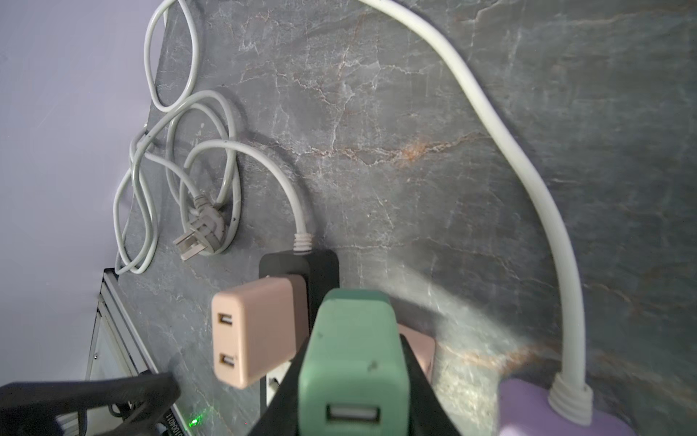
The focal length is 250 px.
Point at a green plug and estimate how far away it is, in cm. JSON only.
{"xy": [354, 377], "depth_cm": 5.5}
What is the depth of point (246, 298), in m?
0.117
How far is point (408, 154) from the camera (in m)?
0.152
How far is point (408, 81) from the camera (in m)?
0.153
